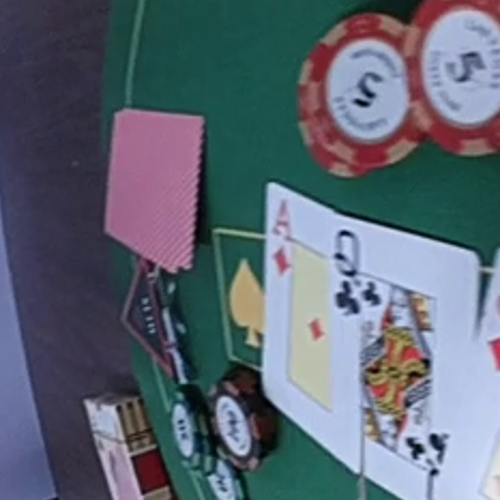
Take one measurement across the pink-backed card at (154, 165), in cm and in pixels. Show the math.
Real size ≈ 6.6 cm
Edge pixels: (147, 258), (159, 113)
Size in the image = sqrt((159 - 147)^2 + (258 - 113)^2) = 145 px
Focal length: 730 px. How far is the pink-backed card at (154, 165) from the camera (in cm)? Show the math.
Depth = focal length * real size / size in the image = 730 * 6.6 / 145 = 33.2 cm
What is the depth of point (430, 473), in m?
0.214
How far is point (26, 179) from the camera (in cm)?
54.7
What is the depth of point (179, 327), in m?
0.336
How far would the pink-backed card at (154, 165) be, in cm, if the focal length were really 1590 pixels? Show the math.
Depth = focal length * real size / size in the image = 1590 * 6.6 / 145 = 72.4 cm
